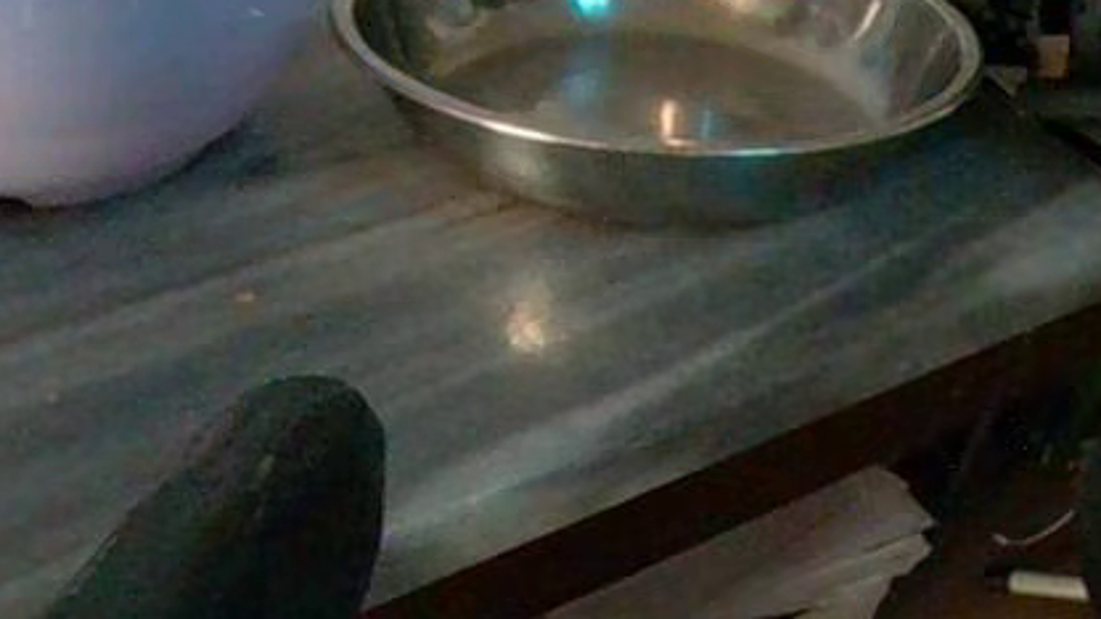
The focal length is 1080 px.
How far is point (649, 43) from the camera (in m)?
0.311
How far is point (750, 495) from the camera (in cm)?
22.2
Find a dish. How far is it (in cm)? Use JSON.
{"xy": [662, 56], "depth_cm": 30.6}
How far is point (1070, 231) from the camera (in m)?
0.249
